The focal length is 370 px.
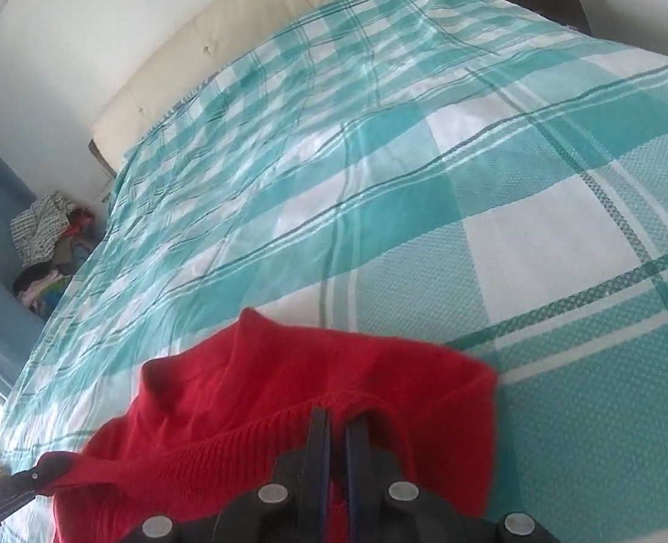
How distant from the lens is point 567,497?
0.090m

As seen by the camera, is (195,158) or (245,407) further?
(195,158)

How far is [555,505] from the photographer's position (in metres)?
0.091

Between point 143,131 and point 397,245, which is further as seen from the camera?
point 143,131

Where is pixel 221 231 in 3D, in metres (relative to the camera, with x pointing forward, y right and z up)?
(0.487, -0.151, 0.056)

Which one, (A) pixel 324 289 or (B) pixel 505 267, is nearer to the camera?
(B) pixel 505 267

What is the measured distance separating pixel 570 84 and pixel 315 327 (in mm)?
281

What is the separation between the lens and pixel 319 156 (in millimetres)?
450

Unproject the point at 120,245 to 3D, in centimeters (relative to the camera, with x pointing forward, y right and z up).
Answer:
(102.8, -66.4, 10.2)

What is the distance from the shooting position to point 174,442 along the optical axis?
0.224m

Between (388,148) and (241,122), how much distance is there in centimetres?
86.3

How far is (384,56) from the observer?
73.0 cm

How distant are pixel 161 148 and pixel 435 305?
4.805ft

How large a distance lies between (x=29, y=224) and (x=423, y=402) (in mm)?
2638

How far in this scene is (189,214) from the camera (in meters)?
0.730

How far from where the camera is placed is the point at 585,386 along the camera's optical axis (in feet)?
0.359

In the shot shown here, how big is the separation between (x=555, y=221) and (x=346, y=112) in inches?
17.00

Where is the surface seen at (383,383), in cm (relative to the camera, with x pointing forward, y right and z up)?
(15.6, 2.2, -4.8)

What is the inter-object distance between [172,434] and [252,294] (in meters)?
0.130

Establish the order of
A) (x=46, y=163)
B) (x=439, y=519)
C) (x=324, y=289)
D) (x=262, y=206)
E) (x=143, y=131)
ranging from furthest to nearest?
(x=46, y=163) > (x=143, y=131) > (x=262, y=206) > (x=324, y=289) > (x=439, y=519)

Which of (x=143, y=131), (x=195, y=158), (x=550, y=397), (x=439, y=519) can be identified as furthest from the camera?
(x=143, y=131)

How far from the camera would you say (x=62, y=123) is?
162.9cm

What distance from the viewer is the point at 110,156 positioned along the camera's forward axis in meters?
1.601
